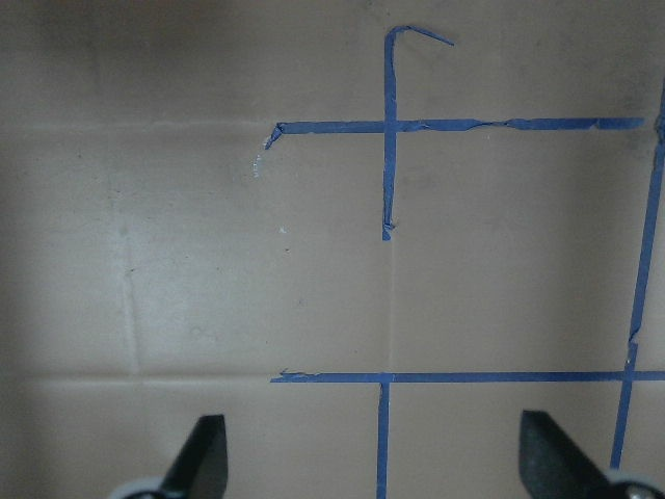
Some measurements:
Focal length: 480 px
**What's the as-the-crow-flies distance from the surface at (424,68) to the surface at (559,274)?
(a) 4 cm
(b) 13 cm
(c) 7 cm
(d) 23 cm**
d

**Give me the depth of the surface at (424,68).
(a) 41 cm
(b) 72 cm**
a

**What distance is the surface at (559,274) from the camera at?
(a) 93 cm
(b) 45 cm**
b

**Give me the direct distance from the surface at (133,437) to the surface at (115,240).
(a) 21 cm
(b) 39 cm**
a

**Now find how far the surface at (82,97) is from the surface at (534,54).
(a) 39 cm
(b) 82 cm**
a

**Compare the depth of the surface at (133,437) and the surface at (82,97). Which is farther?
(a) the surface at (133,437)
(b) the surface at (82,97)**
a

**Can you tell how far the surface at (534,54) is from the camera?
(a) 64 cm
(b) 41 cm
(c) 26 cm
(d) 17 cm**
b

**Find the depth of the surface at (115,240).
(a) 215 cm
(b) 127 cm
(c) 45 cm
(d) 76 cm**
c

